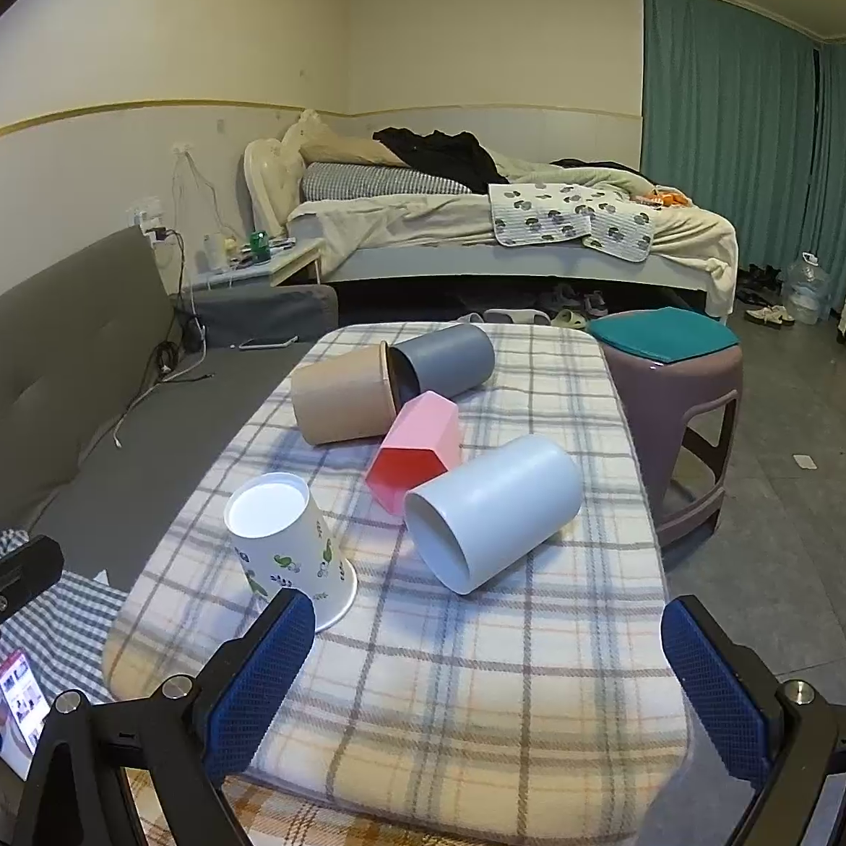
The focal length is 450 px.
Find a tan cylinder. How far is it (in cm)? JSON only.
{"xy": [343, 396], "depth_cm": 35.3}
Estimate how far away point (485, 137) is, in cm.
246.9
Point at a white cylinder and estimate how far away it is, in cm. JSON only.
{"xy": [483, 514], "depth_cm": 24.5}
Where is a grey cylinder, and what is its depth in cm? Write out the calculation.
Location: (451, 360)
Endpoints: (435, 330), (458, 395)
Size in the image = sqrt((458 - 435)^2 + (395 - 330)^2) = 69 px
Actual size: about 6.9 cm
Depth = focal length * actual size / size in the image = 450 * 6.9 / 69 = 45.0 cm
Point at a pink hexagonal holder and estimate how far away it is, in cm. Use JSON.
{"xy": [419, 449], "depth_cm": 29.3}
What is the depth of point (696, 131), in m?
2.315
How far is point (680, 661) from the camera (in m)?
0.093
